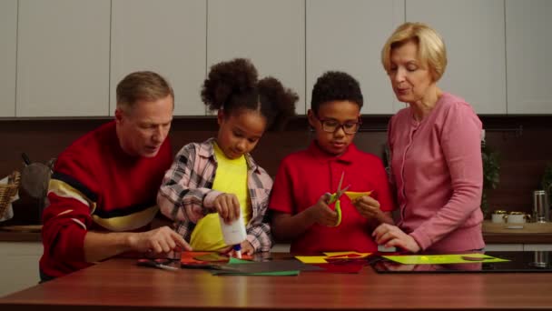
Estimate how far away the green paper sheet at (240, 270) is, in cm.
101.0
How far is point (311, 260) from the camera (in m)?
1.24
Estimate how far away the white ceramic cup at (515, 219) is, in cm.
240.4
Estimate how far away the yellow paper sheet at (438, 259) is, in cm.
120.3
